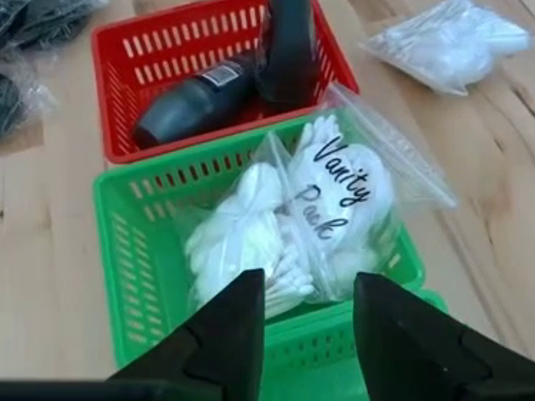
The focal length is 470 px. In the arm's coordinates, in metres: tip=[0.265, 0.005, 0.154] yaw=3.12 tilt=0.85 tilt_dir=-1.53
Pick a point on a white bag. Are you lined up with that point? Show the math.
White bag: at (308, 205)
Where the gripper would land if lowered straight down: (304, 383)
Gap right in the image ≈ 0.004 m
Gap up in the image ≈ 0.080 m
Image right, in the arm's axes = (cos(yaw), sin(yaw)) = (cos(3.12), sin(3.12)) = (-1.000, 0.022)
Image up, in the arm's axes = (-sin(yaw), cos(yaw)) = (-0.022, -1.000)
Move = gap right × image right + gap up × image up = 0.004 × (-1.000, 0.022) + 0.080 × (-0.022, -1.000) = (-0.006, -0.080) m
New position = tip + move = (0.265, 0.005) + (-0.006, -0.080) = (0.259, -0.075) m
Length of the move = √((-0.006)² + (-0.080)²) = 0.080 m
Lined up (within 0.02 m)? 0.080 ≥ 0.02, so no
